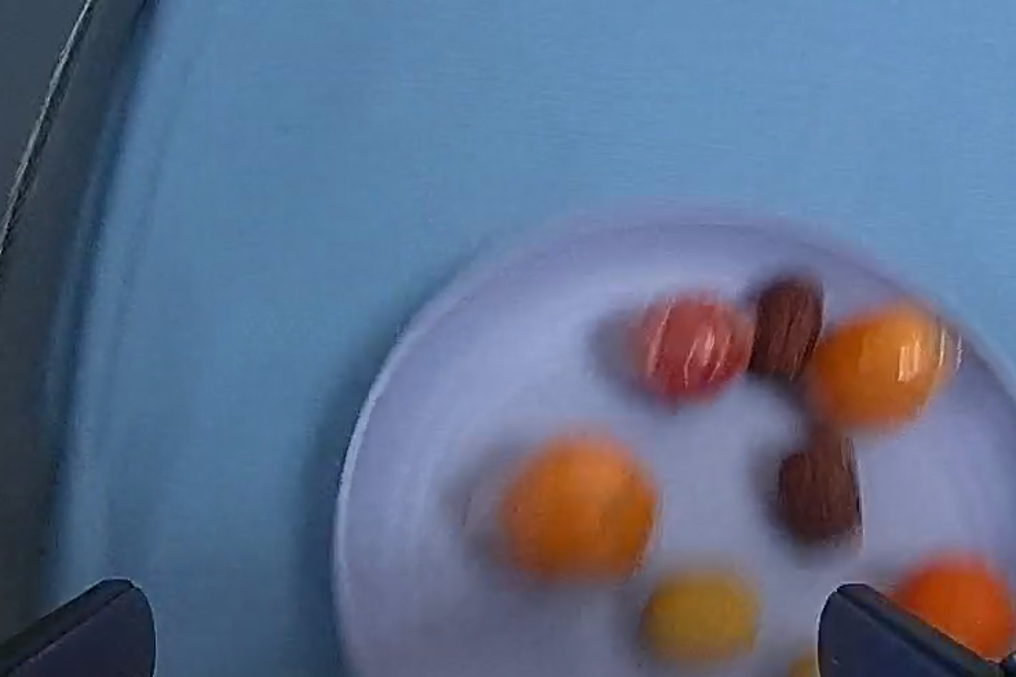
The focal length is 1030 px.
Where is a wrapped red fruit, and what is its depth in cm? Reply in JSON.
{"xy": [690, 344], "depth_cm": 26.7}
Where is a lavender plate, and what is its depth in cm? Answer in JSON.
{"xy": [387, 472], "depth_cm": 25.0}
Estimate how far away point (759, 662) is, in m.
0.24
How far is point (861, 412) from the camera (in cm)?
26.2
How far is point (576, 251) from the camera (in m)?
0.28
